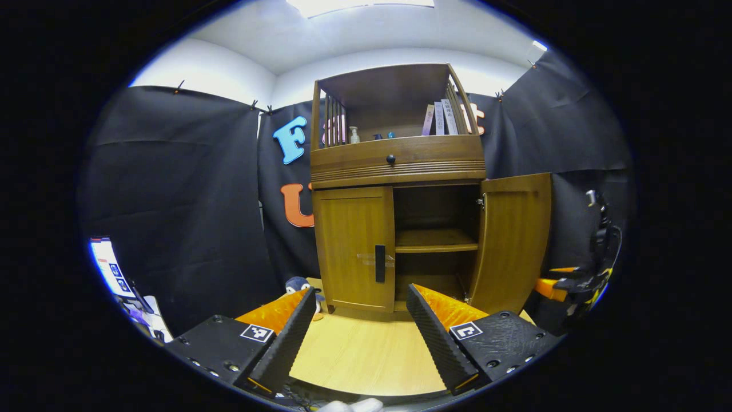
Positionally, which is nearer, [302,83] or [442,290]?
[442,290]

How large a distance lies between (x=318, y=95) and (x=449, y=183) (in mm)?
602

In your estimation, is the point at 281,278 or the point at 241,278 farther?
the point at 281,278

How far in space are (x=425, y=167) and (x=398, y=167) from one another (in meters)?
0.074

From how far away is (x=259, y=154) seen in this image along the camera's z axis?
1004mm

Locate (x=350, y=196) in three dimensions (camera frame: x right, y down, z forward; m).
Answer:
(-0.038, -0.043, 0.539)

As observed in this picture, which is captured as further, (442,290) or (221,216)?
(221,216)

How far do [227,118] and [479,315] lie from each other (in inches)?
52.09

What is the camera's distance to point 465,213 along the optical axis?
25.25 inches

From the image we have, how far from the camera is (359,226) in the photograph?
0.542 m

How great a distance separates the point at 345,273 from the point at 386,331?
0.943 feet

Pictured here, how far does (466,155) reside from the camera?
41.6cm

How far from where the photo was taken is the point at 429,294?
119 mm

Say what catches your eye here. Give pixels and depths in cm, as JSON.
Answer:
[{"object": "black handle", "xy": [380, 263], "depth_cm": 51.5}, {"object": "wooden shoe cabinet", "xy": [400, 160], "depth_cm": 48.0}, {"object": "top shelf", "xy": [400, 123], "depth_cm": 76.1}, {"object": "inner shelf", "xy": [436, 239], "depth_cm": 58.9}]

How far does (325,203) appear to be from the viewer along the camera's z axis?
567 millimetres

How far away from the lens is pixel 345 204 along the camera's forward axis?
54.8 cm

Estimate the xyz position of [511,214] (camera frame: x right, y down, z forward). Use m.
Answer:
(0.301, 0.013, 0.284)

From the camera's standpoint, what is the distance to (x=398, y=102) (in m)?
0.724
